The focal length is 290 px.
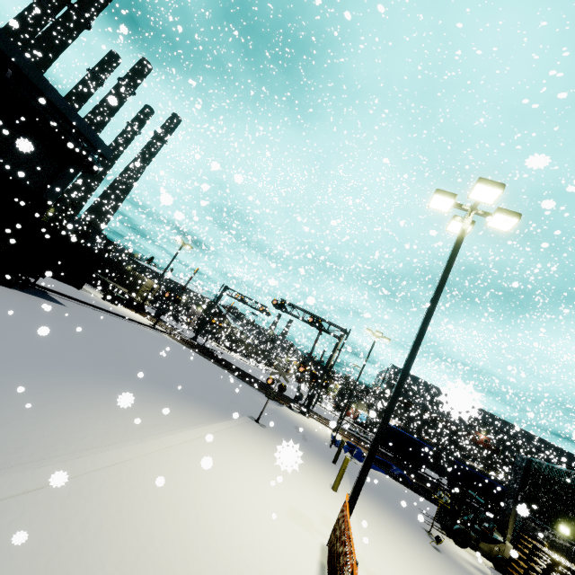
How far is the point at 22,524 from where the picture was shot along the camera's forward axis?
3219 millimetres

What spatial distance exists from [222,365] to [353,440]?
47.9 feet

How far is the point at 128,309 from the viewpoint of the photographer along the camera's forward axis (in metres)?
32.3

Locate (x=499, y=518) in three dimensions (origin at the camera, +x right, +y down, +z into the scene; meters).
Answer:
(11.17, 12.16, 15.12)

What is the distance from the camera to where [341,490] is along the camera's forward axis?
1070 centimetres

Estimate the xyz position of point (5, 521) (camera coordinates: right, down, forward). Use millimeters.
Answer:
(-3079, 2558, 3143)

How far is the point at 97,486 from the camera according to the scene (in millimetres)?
4363

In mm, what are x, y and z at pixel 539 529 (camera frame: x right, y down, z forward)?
(11436, 10988, 13047)

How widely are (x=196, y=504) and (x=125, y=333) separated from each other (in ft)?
54.5

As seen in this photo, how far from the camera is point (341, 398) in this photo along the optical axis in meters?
71.8

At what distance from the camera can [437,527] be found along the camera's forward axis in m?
13.7

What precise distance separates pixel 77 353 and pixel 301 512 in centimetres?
922

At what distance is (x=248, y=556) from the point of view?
4668mm

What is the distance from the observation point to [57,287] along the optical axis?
20.9m

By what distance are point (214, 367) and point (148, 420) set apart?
1874cm

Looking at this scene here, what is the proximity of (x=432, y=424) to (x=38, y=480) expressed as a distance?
232 ft

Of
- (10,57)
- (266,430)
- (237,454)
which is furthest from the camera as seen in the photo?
(10,57)

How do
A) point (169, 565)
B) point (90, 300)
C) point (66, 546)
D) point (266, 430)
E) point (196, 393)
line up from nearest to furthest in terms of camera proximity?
point (66, 546), point (169, 565), point (266, 430), point (196, 393), point (90, 300)

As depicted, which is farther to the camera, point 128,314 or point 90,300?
point 128,314

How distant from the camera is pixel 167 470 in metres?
5.80

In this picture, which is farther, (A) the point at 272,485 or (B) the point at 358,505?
(B) the point at 358,505

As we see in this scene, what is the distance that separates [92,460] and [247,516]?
3.13m

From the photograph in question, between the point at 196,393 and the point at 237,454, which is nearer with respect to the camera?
the point at 237,454
